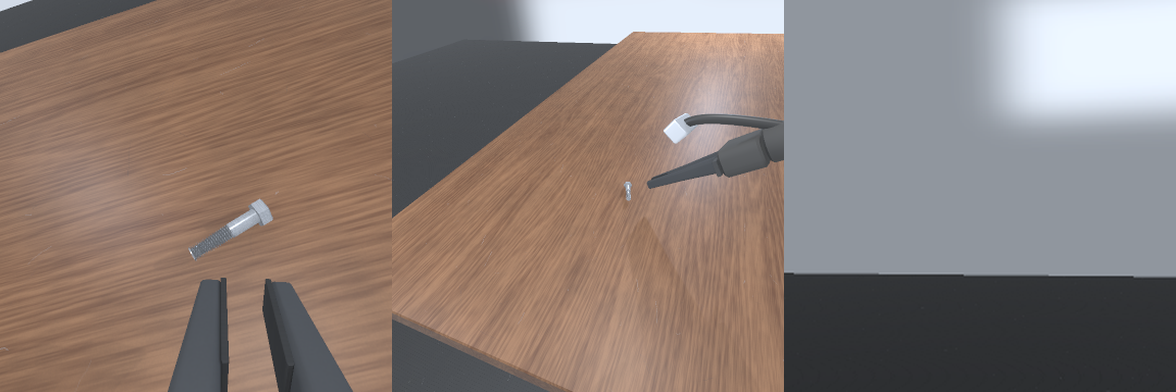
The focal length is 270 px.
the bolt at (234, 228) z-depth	5.3 inches
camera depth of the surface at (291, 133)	6.8 inches
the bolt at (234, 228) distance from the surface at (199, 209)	1.2 inches
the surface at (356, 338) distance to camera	4.0 inches
